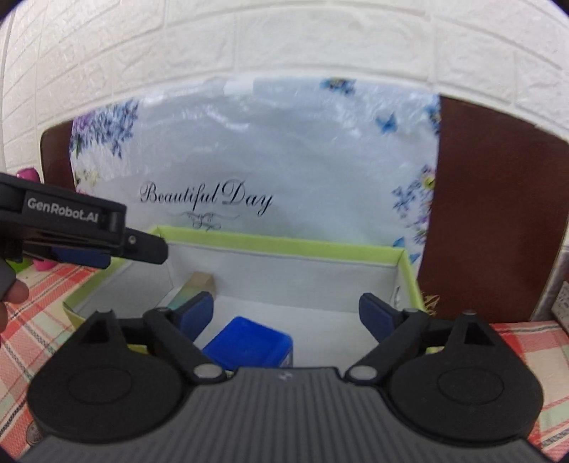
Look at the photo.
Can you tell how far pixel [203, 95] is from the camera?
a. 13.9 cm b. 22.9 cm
b

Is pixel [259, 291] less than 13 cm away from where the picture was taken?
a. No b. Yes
a

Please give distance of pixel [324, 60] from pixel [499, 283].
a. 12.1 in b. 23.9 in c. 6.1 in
a

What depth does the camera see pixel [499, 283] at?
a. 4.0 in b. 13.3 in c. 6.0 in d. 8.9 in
d

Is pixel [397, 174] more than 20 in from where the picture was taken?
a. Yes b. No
b

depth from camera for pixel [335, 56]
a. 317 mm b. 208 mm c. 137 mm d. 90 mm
b

